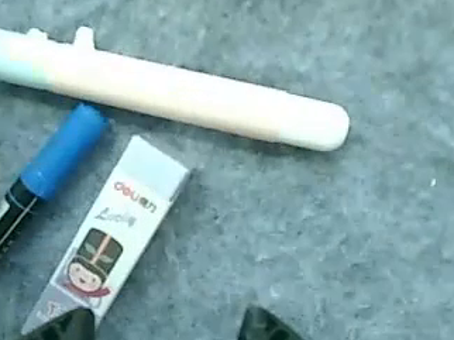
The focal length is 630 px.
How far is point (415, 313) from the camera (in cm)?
16.2
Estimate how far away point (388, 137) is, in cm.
15.5
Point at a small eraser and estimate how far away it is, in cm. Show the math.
Position in the image: (140, 192)
Edge pixels: (78, 232), (134, 266)
Span in pixels = √((134 − 78)² + (266 − 232)²) = 66 px
Actual span ≈ 1.7 cm
Depth = focal length × actual span / span in pixels = 630 × 1.7 / 66 = 16.2 cm
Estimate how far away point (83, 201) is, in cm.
17.3
